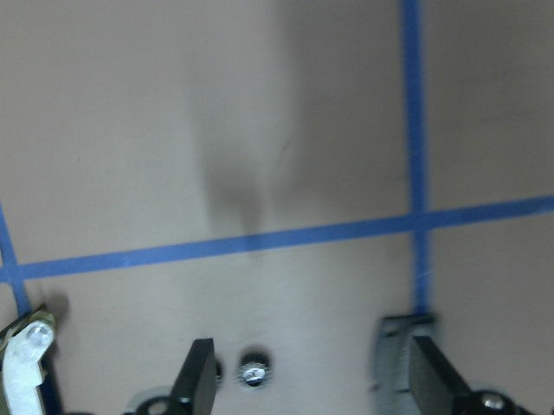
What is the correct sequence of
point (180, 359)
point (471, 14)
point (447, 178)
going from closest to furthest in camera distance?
1. point (471, 14)
2. point (447, 178)
3. point (180, 359)

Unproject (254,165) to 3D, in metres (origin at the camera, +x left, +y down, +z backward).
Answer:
(0.015, -0.022, -0.216)

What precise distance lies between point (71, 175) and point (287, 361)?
164 mm

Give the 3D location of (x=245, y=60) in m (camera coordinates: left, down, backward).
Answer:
(0.019, -0.072, -0.201)

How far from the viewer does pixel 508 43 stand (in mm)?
197

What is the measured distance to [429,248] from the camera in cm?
22.6

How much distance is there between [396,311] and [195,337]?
0.121 m

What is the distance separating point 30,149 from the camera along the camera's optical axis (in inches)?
8.51

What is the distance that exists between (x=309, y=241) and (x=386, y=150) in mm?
65

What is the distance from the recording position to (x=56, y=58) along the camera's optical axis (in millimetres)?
203

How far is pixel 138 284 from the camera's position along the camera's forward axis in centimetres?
23.5

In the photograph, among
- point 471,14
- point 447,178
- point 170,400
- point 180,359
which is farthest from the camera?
point 180,359

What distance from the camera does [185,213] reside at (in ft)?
0.734

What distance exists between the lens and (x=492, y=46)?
197 mm

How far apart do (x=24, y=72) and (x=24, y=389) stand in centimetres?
17.2

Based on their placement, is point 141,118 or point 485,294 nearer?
point 141,118

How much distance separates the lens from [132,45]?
20.1cm

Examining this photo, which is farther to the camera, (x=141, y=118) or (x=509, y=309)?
(x=509, y=309)

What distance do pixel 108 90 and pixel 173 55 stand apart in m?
0.038

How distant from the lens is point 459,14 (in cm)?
19.3

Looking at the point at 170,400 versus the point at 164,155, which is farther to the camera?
the point at 164,155

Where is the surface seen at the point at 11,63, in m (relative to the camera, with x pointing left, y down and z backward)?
(0.138, -0.073, -0.205)

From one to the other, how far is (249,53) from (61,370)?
0.222 metres
